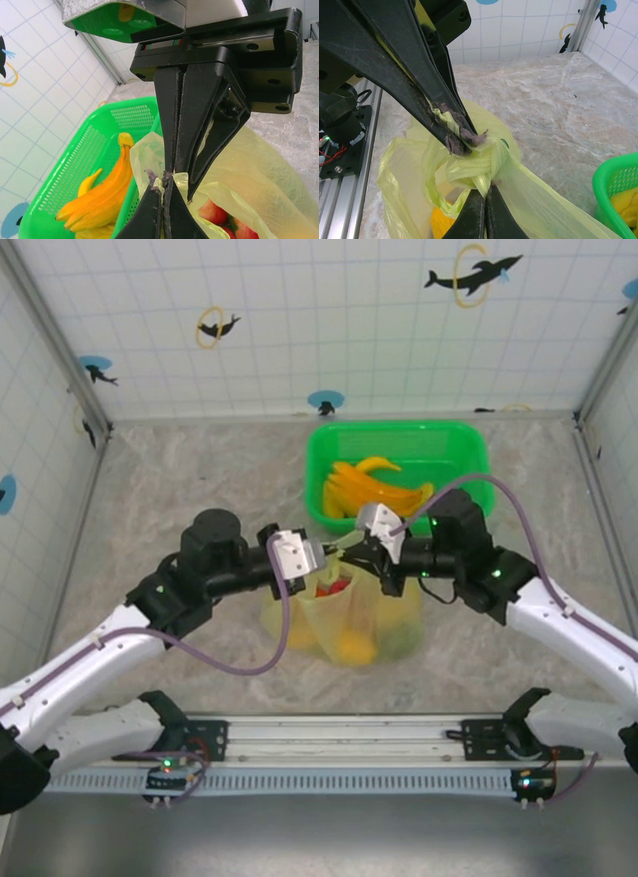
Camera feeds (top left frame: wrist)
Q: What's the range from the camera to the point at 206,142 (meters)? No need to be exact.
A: about 0.14 meters
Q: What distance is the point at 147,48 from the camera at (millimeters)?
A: about 133 millimeters
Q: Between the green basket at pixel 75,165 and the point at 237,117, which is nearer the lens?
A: the point at 237,117
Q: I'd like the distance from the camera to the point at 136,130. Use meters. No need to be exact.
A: about 0.58 meters
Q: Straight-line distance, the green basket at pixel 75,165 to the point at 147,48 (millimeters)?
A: about 466 millimeters
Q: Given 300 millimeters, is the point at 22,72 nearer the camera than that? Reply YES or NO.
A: NO
